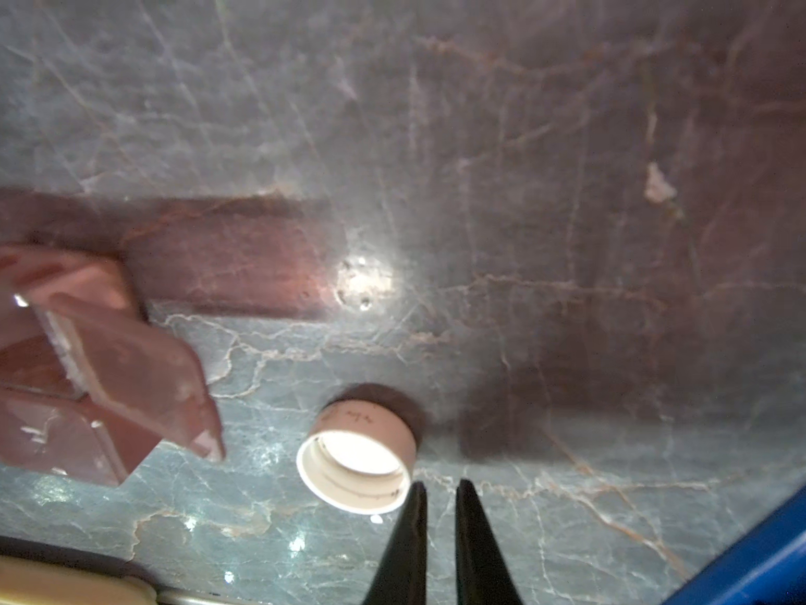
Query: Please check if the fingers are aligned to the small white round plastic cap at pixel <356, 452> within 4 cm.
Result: yes
